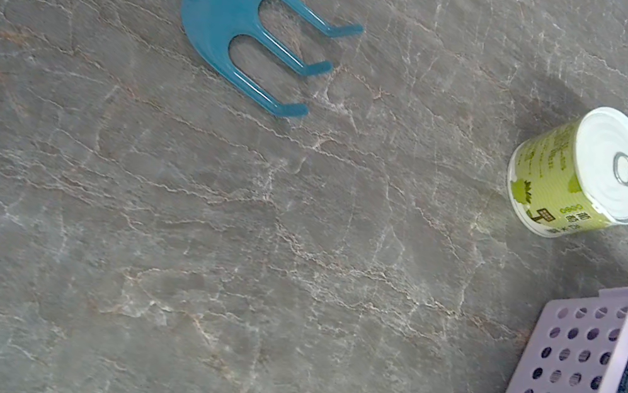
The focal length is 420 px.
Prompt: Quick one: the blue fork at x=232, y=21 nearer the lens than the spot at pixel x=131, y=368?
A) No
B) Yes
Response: A

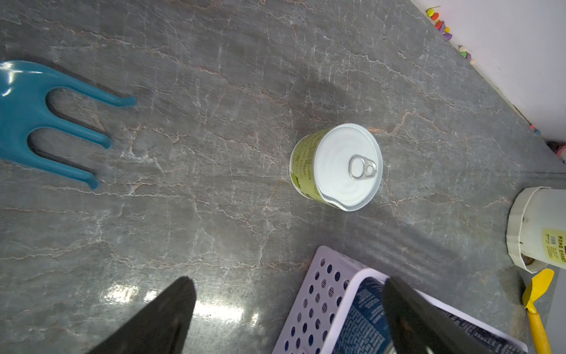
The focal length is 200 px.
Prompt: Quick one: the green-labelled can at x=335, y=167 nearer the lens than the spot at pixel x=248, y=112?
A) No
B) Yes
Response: B

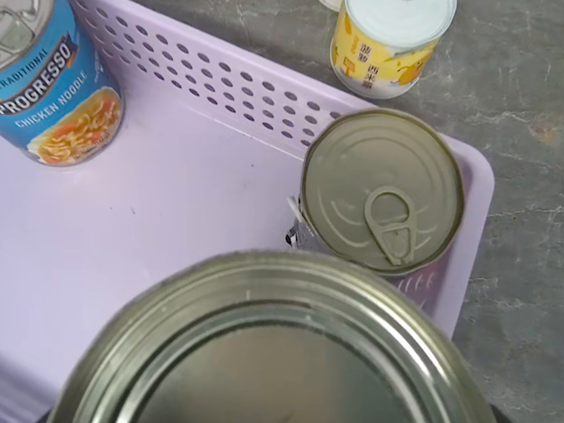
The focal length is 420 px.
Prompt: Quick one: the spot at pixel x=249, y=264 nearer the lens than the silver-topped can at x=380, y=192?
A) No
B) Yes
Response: B

